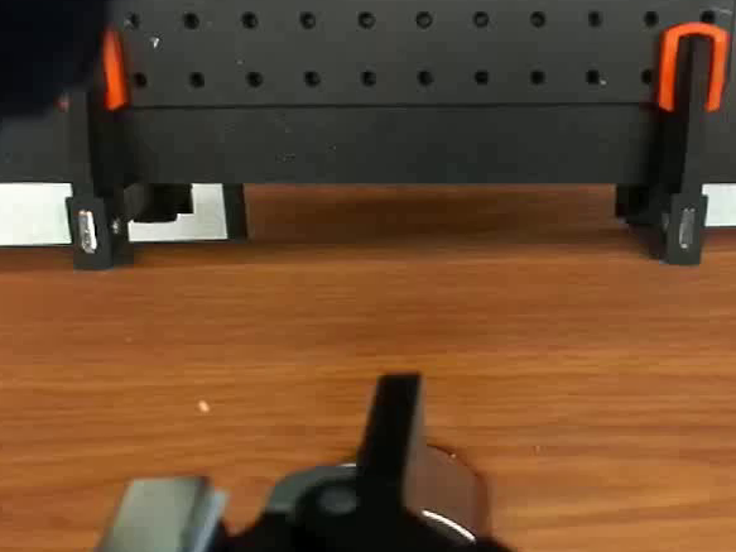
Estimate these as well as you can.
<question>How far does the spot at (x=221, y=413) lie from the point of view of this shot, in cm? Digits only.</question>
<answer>47.9</answer>
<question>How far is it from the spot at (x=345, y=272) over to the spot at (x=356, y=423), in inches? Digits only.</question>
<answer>3.2</answer>
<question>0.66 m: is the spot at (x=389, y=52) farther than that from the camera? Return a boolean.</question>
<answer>false</answer>
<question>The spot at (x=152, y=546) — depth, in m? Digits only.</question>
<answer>0.104</answer>
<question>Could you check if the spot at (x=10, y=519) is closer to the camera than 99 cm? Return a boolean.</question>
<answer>true</answer>
